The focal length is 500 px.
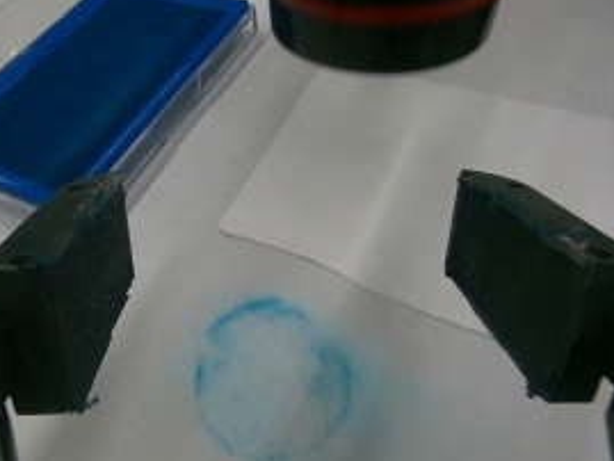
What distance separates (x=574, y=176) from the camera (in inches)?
7.20

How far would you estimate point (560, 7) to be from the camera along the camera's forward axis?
241 mm

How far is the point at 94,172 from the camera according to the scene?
0.572 ft

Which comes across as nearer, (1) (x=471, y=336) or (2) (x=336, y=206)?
(1) (x=471, y=336)

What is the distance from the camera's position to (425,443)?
0.13 meters

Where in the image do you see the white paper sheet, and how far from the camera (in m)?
[400, 176], 0.186 m

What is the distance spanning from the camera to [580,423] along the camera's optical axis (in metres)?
0.14

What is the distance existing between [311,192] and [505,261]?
0.10 m

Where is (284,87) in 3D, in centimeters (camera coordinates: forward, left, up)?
(21.9, 1.0, 6.3)

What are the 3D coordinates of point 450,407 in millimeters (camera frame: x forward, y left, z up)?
(138, -39, -48)

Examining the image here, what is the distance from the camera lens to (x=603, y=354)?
75 millimetres

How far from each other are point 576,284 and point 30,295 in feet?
0.25

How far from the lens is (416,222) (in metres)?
0.17

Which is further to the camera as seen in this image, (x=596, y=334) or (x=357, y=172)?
(x=357, y=172)

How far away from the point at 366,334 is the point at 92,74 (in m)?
0.16

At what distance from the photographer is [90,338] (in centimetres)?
7.4

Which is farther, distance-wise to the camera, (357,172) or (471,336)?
(357,172)
